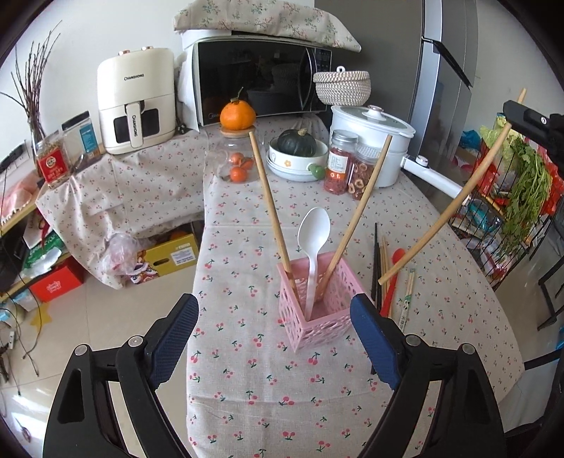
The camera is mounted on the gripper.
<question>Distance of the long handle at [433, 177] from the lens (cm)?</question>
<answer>About 42.6 centimeters.</answer>
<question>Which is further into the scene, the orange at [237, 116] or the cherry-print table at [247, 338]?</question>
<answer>The orange is farther.</answer>
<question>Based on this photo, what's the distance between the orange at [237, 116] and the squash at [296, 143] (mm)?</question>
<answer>Just about 155 millimeters.</answer>
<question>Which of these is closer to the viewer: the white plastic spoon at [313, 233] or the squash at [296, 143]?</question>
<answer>Should be the white plastic spoon.</answer>
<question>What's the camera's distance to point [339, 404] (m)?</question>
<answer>It's roughly 0.193 meters from the lens.</answer>
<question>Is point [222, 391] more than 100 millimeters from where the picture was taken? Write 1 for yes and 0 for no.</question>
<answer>1</answer>
